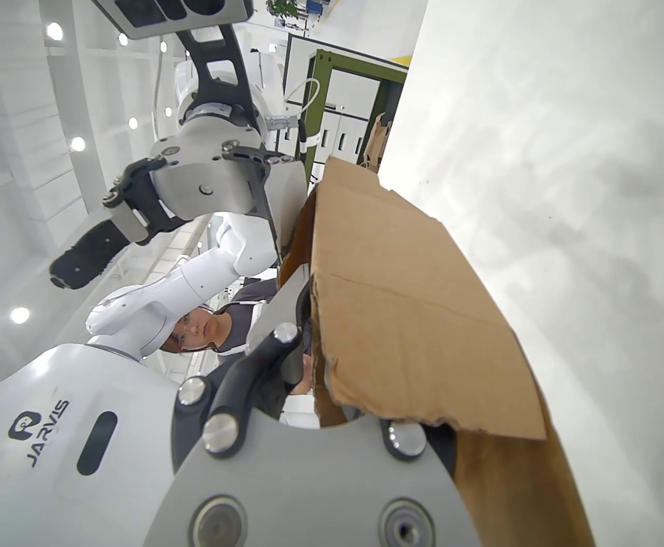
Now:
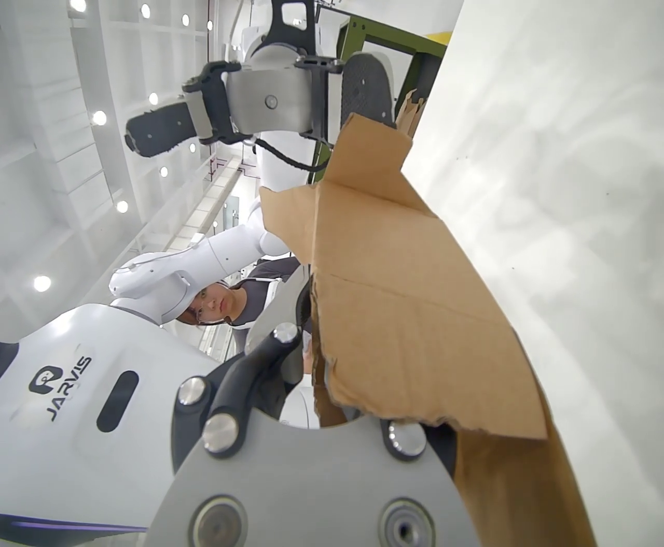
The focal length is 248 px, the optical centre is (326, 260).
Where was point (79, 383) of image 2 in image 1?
[57, 427]
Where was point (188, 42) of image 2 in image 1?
[167, 68]
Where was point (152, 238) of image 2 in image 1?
[134, 262]
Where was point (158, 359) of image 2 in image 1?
[137, 397]
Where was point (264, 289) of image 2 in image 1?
[249, 312]
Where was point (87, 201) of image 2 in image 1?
[66, 228]
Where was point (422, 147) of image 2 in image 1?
[388, 170]
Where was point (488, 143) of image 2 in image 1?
[448, 168]
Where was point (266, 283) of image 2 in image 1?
[251, 305]
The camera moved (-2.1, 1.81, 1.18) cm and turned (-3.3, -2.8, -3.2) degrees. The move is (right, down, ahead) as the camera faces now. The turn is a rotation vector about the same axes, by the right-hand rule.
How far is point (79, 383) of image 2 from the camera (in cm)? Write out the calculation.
Match in image 1: (57, 427)
Lens distortion: too large to triangulate
Depth by eye ≈ 24.9 cm
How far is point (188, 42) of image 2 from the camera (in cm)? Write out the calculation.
Match in image 1: (167, 68)
Lens distortion: too large to triangulate
Depth by eye ≈ 523.1 cm
